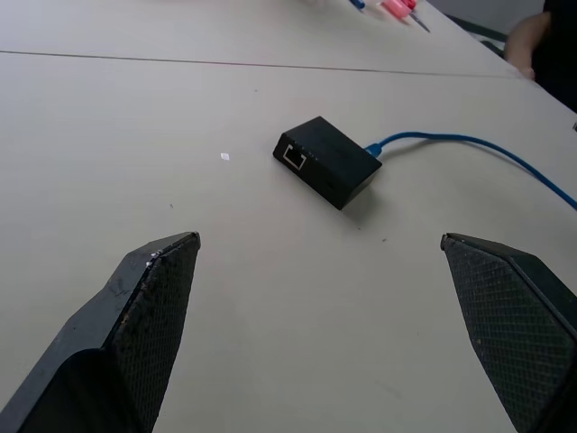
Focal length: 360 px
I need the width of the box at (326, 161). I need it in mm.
Looks like 57 mm.
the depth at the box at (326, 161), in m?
That's 0.216 m.
